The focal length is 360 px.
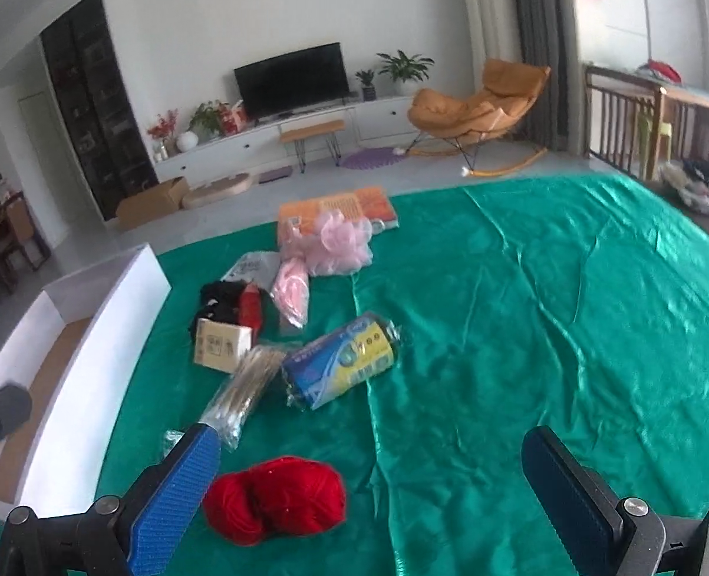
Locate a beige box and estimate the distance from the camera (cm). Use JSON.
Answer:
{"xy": [223, 344], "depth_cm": 39.7}

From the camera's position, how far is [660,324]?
32.9 centimetres

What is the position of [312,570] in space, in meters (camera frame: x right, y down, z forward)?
(-0.035, 0.215, 0.216)

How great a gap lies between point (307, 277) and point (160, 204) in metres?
2.733

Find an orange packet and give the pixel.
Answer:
(340,202)

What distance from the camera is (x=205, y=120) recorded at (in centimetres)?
266.2

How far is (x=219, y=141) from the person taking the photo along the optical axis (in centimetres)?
268.0

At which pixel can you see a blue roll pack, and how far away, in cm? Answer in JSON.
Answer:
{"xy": [344, 367], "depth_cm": 32.9}

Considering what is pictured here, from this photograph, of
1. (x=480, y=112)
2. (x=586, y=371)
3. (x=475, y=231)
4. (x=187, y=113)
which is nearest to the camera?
(x=586, y=371)

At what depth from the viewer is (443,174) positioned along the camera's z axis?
211.7 centimetres

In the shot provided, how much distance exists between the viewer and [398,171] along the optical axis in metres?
2.264

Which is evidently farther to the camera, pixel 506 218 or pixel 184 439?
pixel 506 218

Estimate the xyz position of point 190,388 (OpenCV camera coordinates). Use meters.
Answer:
(-0.201, 0.118, 0.398)

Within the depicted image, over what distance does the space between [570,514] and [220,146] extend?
10.284 feet

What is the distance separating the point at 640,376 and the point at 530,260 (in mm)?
232

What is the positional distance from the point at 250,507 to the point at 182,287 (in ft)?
1.511

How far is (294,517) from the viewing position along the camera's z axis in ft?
0.722

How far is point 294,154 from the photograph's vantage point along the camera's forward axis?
9.076 feet

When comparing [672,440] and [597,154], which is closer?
[672,440]

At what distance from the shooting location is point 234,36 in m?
2.305

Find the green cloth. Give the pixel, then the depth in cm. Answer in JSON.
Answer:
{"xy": [550, 316], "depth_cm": 37.8}

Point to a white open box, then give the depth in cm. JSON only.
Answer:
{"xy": [96, 346], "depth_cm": 37.4}

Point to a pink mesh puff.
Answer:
(341,245)
